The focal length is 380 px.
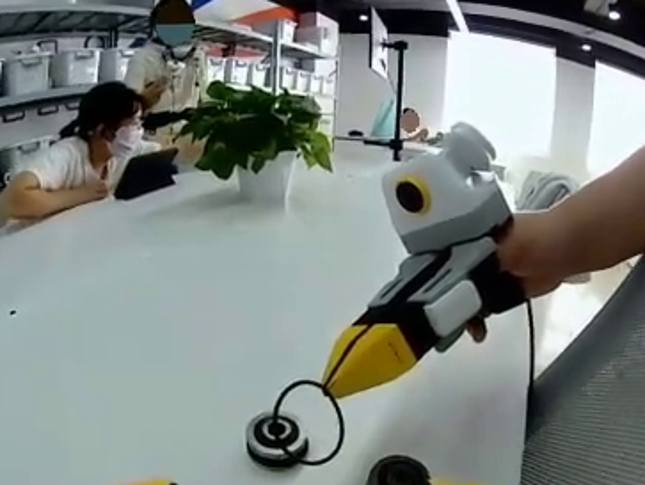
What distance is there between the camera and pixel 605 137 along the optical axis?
4.054 metres

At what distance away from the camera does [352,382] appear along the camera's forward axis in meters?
0.183

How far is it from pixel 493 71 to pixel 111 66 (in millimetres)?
4682

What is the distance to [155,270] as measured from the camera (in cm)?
51.4

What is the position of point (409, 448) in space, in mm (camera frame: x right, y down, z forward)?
(65, 147, 239)

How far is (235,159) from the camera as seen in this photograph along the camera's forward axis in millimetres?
847

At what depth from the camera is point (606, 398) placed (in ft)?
0.718

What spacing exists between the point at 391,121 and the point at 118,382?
6.751ft

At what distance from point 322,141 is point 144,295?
0.590 metres

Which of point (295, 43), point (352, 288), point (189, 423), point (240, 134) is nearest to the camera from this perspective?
point (189, 423)

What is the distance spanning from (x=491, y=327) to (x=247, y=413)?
11.82 inches

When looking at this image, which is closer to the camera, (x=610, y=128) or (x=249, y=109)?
(x=249, y=109)

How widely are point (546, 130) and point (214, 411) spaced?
5525 mm

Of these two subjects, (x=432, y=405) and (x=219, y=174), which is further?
(x=219, y=174)

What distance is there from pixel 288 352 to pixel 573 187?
0.804 meters

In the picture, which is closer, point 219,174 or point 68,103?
point 219,174

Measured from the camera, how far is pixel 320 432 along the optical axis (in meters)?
0.252

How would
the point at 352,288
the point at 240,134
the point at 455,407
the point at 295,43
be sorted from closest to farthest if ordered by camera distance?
the point at 455,407 < the point at 352,288 < the point at 240,134 < the point at 295,43

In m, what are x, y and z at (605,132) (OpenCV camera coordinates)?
(3.888, -1.766, 4.040)

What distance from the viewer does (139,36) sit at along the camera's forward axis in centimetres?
246.7

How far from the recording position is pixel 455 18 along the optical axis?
4.074 meters

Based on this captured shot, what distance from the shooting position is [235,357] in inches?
13.08

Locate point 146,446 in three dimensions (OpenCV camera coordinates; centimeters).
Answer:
(-12.9, 14.3, 22.2)
